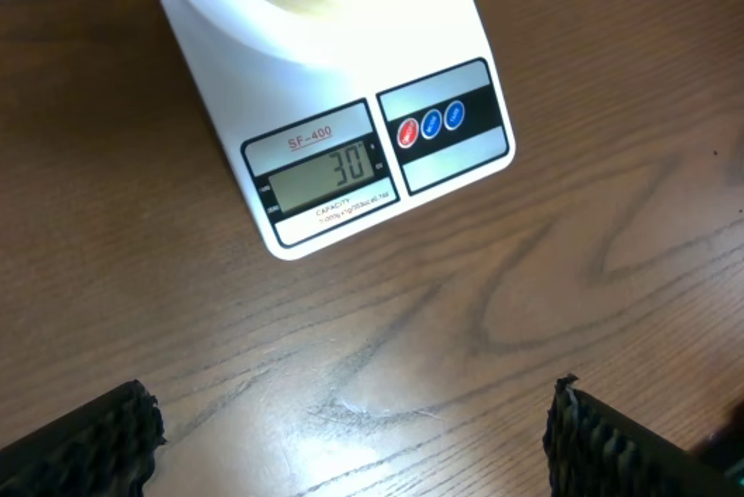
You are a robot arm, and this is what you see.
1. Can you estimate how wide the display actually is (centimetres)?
About 2 centimetres.
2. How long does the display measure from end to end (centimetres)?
About 5 centimetres.
